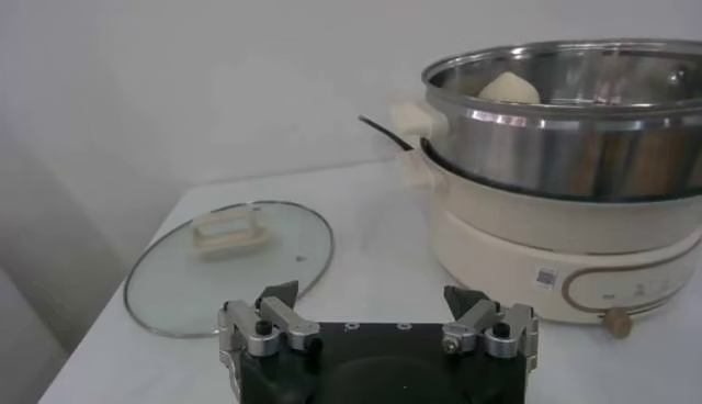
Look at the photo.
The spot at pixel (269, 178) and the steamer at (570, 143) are 547 millimetres apart.
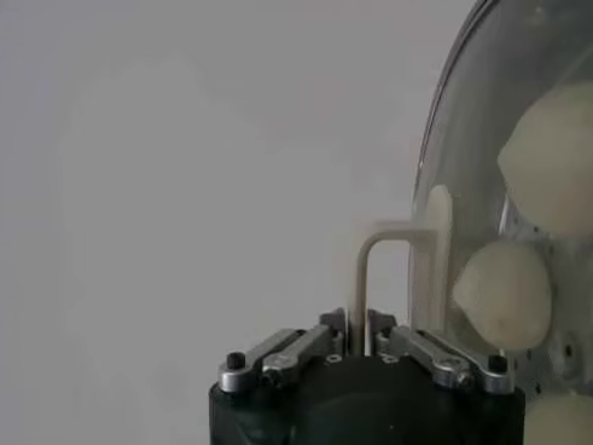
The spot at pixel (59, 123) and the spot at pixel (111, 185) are 95 millimetres apart.
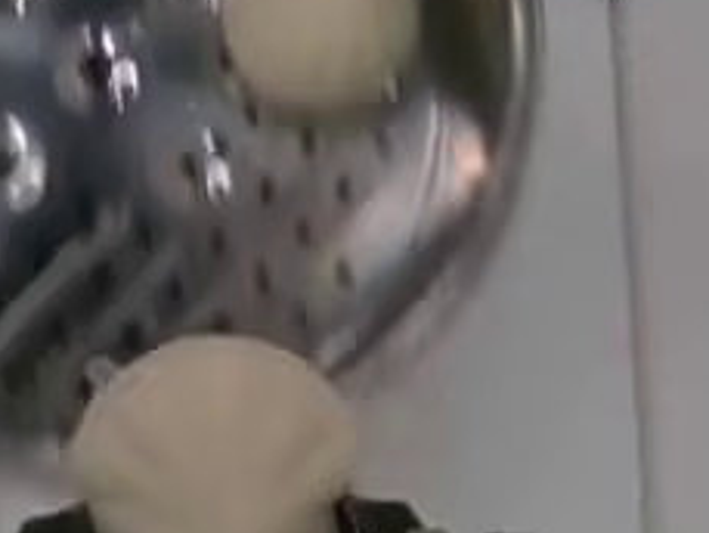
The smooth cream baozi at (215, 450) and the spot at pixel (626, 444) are 434 millimetres apart.
